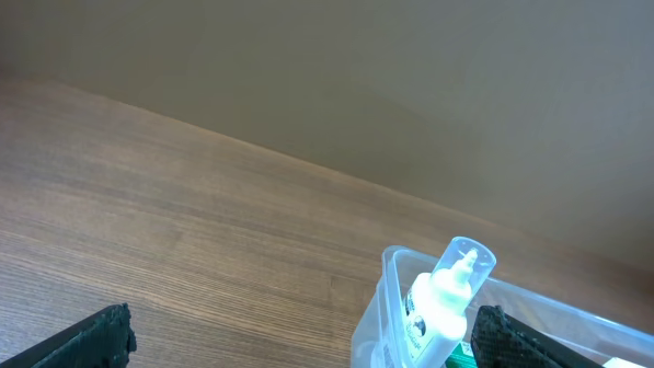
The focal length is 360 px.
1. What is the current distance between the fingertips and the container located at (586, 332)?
About 0.33 m straight-line.
